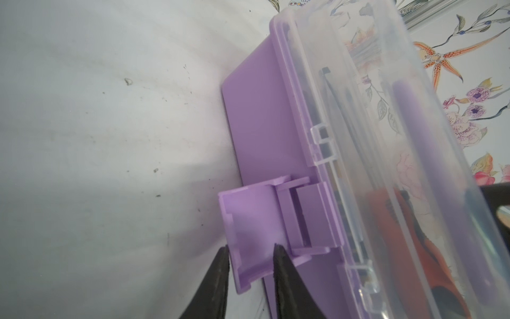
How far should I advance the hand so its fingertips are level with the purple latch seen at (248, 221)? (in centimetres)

1.4

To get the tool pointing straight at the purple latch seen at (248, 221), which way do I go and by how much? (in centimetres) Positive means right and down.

[-0.1, -1.1]

